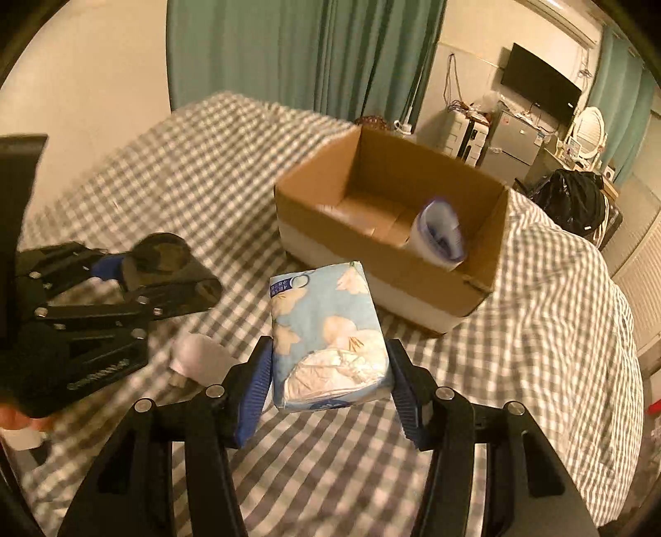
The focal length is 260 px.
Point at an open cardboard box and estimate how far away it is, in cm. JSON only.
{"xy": [372, 252], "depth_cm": 20.5}
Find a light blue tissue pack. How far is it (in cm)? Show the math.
Location: (326, 331)
Edges: (272, 348), (381, 327)
Apparent size = √((381 − 272)² + (348 − 327)²) = 111 px
True size ≈ 4.7 cm
Distance from the camera = focal length × true size ÷ apparent size = 260 × 4.7 ÷ 111 = 11.0 cm
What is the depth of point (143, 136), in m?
0.260
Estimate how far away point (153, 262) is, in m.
0.133
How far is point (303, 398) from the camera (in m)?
0.089
